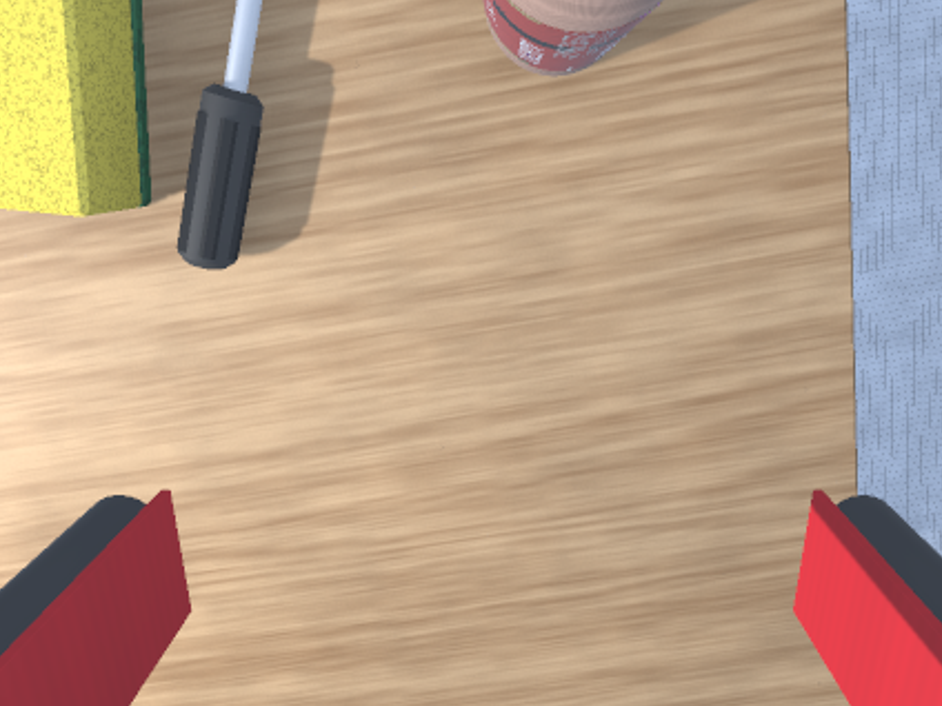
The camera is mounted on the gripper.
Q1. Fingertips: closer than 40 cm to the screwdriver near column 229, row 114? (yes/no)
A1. Yes

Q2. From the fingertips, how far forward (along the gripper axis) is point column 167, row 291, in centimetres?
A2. 15.0 cm

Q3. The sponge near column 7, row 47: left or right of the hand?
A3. Left

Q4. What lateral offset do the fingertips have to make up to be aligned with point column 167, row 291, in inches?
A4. Left 5.3 in

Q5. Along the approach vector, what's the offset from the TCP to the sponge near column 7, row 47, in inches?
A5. 4.5 in

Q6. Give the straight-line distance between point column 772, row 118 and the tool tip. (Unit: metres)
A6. 0.197 m

